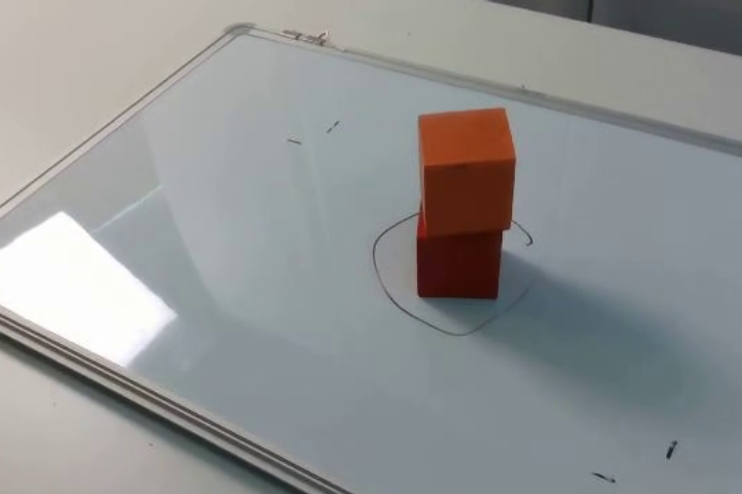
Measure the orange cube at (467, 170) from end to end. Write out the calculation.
True span ≈ 6.9 cm
Opposite edges: (465, 111), (471, 232)
Span in the image = √((471 − 465)² + (232 − 111)²) = 121 px
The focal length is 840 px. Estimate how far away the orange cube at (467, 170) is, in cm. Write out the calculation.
Distance = focal length × true span ÷ span in the image = 840 × 6.9 ÷ 121 = 47.9 cm
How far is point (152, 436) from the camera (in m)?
0.492
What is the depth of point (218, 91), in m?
0.731
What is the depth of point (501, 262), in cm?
54.6
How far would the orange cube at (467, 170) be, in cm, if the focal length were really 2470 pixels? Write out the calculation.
Distance = focal length × true span ÷ span in the image = 2470 × 6.9 ÷ 121 = 140.9 cm
